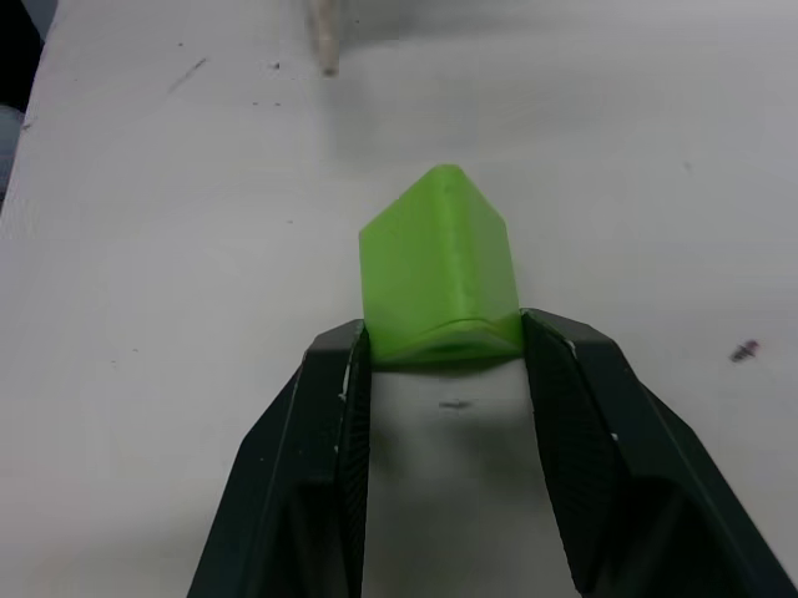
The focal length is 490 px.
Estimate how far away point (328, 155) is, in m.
0.120
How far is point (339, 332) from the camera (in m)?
0.089
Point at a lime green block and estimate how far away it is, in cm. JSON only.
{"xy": [437, 262], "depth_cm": 8.4}
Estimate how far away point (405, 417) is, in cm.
9.3
